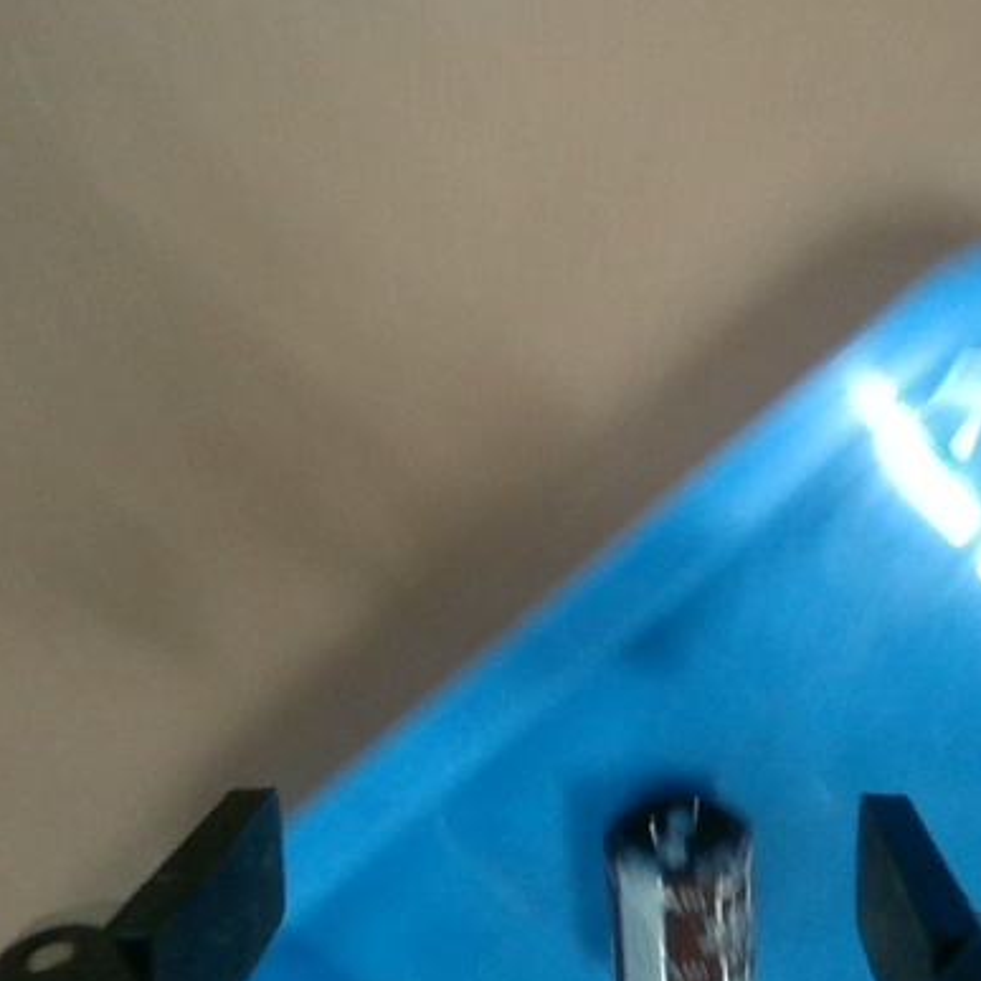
### How far ahead of the fingertips, along the approach axis, is the dark electrolytic capacitor at (683, 936)? Answer in cm. Just the number.
2.3

### Measure how far the dark electrolytic capacitor at (683, 936) sits above or below the gripper's centerline in the wrist view. Answer in cm.
down 2.9

### What's the sideways correction so the jaws line up with the dark electrolytic capacitor at (683, 936)? Answer in cm.
right 2.0

